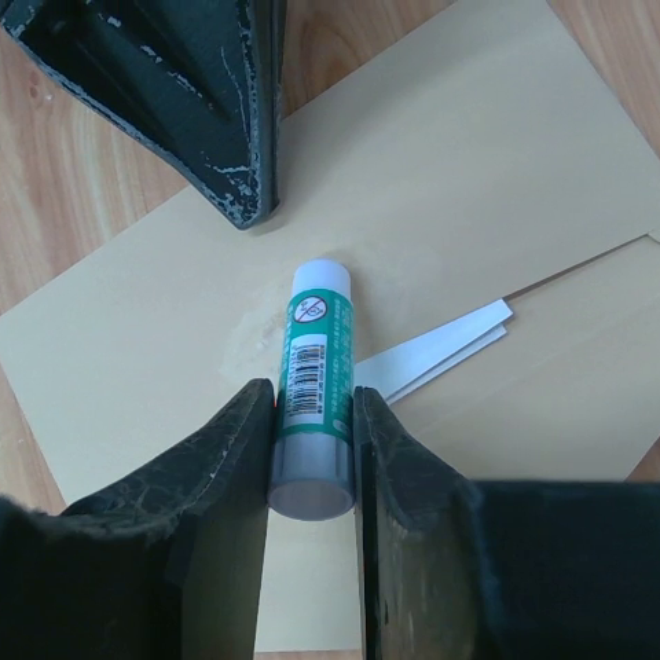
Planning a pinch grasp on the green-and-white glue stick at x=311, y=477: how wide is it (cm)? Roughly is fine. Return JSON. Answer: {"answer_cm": 2}
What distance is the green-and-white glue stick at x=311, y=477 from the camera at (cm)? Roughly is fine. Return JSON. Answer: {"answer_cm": 12}
